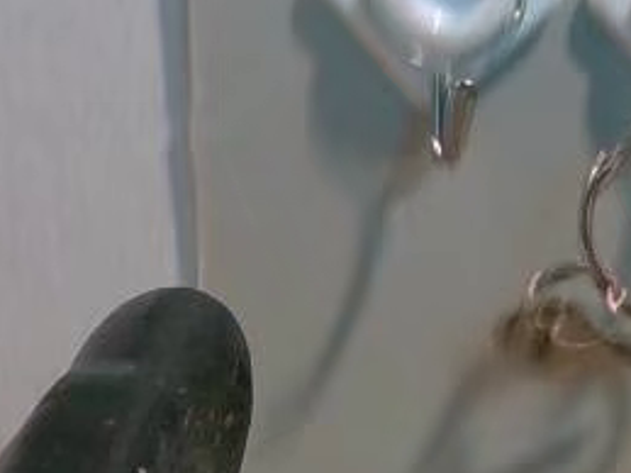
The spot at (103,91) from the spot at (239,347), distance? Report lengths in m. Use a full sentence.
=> The real-world distance between the spot at (103,91) and the spot at (239,347) is approximately 0.105m.
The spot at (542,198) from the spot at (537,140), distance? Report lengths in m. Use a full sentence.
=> The real-world distance between the spot at (542,198) and the spot at (537,140) is approximately 0.012m.
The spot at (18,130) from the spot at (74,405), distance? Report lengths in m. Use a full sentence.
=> The real-world distance between the spot at (18,130) and the spot at (74,405) is approximately 0.126m.
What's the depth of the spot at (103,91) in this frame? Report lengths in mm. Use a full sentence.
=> Measured from the camera, the spot at (103,91) is 192mm away.
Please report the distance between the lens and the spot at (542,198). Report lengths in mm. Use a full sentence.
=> The spot at (542,198) sits 200mm from the camera.
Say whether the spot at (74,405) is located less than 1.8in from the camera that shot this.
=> No
